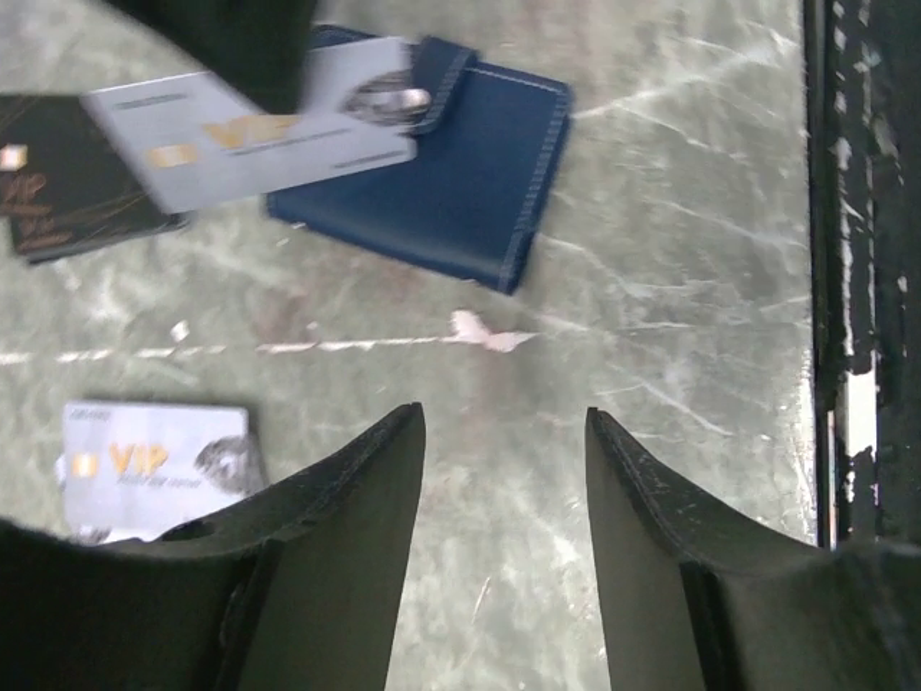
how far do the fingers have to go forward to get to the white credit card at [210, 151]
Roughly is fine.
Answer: 86 millimeters
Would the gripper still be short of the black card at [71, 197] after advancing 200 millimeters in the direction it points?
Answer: no
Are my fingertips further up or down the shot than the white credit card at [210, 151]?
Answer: down
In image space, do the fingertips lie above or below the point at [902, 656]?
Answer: above
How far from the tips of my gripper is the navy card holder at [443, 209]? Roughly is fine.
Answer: 109 millimeters
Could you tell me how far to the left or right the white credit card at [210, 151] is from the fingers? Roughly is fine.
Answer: 94 millimeters left
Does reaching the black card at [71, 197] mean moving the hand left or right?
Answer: left
